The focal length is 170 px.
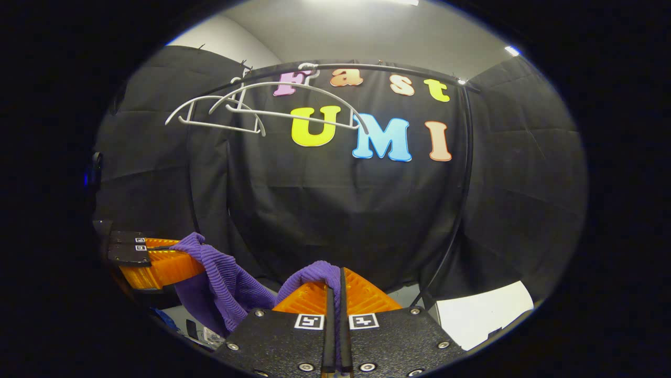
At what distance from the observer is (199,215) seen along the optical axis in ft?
2.559

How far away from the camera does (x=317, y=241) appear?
0.976m

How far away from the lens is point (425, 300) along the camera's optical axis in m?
0.940

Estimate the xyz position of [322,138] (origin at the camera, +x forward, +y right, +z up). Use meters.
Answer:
(0.965, -0.085, 0.365)

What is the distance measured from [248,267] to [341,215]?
2.870 feet

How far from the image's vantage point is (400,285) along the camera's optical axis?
1124 mm

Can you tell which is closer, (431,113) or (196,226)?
(196,226)

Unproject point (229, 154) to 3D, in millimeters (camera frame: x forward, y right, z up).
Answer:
(988, -752, 302)

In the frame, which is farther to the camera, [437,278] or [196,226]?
[437,278]

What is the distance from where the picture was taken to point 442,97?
863 millimetres

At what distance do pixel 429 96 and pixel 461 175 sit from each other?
2.189 feet

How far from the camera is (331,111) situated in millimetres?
966

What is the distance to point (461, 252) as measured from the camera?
889 mm

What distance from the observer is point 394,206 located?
949 mm

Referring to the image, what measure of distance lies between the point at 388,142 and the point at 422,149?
0.230 m

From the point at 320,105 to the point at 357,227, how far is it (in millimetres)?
910

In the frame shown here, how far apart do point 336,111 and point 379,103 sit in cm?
29.0

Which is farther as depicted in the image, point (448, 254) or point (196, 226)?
point (448, 254)

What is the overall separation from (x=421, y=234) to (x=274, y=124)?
1277mm

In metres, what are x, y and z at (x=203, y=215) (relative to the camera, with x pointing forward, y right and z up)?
(0.808, -0.838, -0.164)

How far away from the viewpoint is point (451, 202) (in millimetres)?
965
